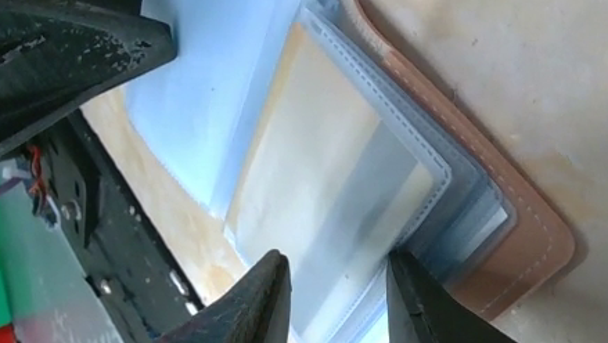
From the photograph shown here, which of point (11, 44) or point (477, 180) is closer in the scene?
point (477, 180)

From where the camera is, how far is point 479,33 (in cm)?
11.8

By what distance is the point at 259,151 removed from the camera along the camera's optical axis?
0.187 m

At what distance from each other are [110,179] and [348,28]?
21.8cm

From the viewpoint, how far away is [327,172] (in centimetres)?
16.1

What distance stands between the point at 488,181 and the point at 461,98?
0.062ft

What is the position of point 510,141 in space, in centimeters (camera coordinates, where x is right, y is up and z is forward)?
(4.2, 0.6, 12.0)

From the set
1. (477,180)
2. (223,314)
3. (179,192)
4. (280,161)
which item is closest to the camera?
(223,314)

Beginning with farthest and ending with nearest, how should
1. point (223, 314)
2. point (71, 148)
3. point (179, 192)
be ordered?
point (71, 148) > point (179, 192) > point (223, 314)

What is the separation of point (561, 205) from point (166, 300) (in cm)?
23.9

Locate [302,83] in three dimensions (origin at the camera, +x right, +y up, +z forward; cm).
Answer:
(0.0, 2.3, 16.0)

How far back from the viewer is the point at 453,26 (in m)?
0.123

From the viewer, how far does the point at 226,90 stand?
185 millimetres

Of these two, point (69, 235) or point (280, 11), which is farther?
point (69, 235)

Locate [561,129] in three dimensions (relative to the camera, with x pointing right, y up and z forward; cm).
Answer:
(4.9, 0.8, 11.0)

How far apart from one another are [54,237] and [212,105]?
311 millimetres

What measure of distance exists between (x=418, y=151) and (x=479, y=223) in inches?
0.81

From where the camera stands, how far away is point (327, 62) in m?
0.149

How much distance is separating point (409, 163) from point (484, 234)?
0.91 inches

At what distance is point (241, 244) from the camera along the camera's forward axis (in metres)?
0.213

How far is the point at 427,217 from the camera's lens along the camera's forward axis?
0.447 ft

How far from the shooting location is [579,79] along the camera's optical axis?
4.09 inches

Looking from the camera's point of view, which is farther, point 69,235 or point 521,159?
point 69,235
